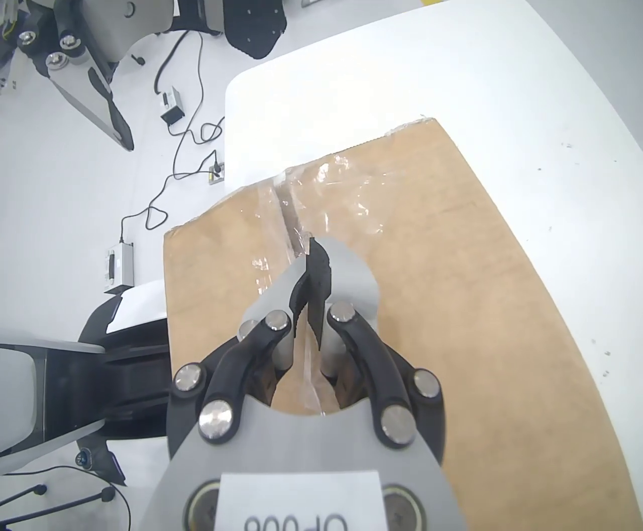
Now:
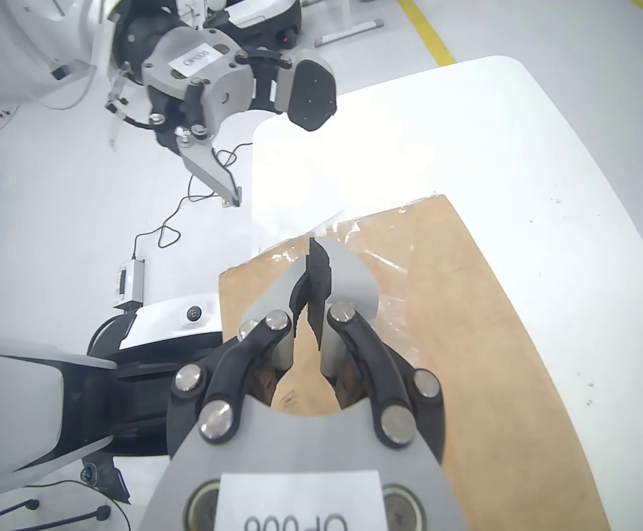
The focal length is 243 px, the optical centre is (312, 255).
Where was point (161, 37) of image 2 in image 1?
out of view
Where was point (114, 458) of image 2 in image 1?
[108, 442]
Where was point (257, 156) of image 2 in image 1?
[229, 114]
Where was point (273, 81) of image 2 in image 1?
out of view
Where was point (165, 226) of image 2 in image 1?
[151, 207]
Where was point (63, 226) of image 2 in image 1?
[49, 213]
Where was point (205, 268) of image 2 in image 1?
hidden
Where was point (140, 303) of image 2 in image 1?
[130, 287]
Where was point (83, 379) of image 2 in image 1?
[68, 365]
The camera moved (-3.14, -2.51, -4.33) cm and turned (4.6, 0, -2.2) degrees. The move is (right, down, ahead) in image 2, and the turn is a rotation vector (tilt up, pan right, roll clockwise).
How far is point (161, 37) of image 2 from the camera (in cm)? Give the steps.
Match in image 1: out of view, so can't triangulate
Depth: about 16.2 cm
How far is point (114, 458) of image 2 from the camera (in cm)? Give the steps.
Match in image 1: (108, 442)
Lens distortion: too large to triangulate
Depth: about 60.9 cm
